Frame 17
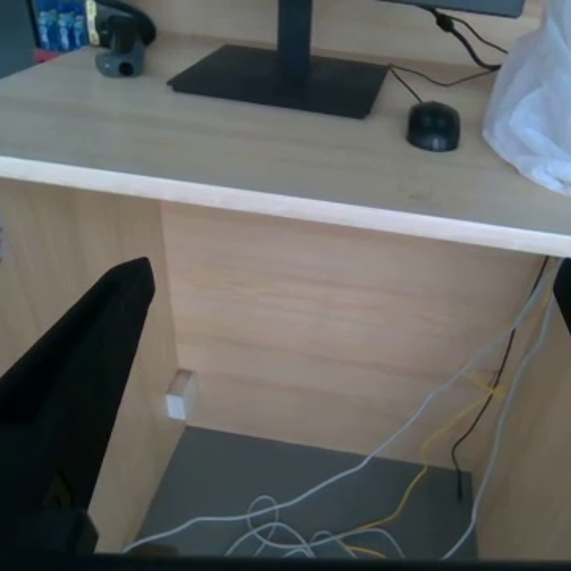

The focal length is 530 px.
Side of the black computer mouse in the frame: right.
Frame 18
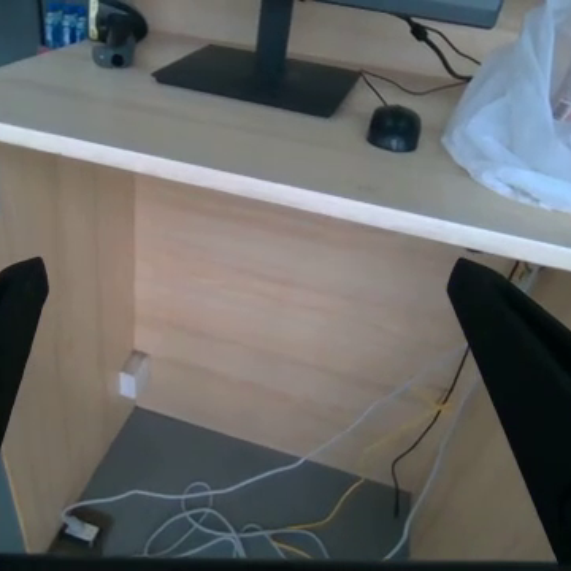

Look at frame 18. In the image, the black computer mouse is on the right.
